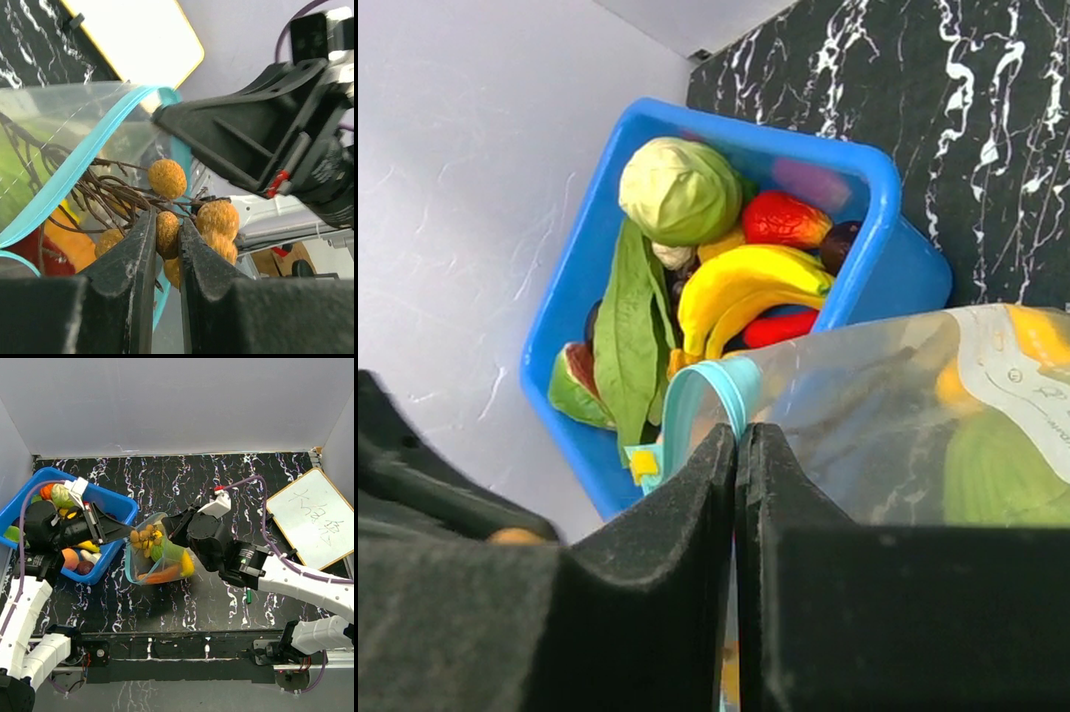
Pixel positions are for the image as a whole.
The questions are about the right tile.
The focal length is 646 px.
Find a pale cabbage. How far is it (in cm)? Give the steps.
Pixel: (682, 191)
Edge pixels: (643, 147), (717, 239)
Apparent span = √((717 - 643)² + (239 - 147)²) = 118 px
Actual span ≈ 9.2 cm
Depth = focal length · actual span / apparent span = 646 · 9.2 / 118 = 50.4 cm
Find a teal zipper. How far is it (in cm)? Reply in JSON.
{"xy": [717, 389], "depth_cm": 15.1}
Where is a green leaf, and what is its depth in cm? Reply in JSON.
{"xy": [630, 335], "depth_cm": 55.2}
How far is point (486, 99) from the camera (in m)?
0.659
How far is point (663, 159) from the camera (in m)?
0.498
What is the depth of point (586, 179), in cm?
73.3
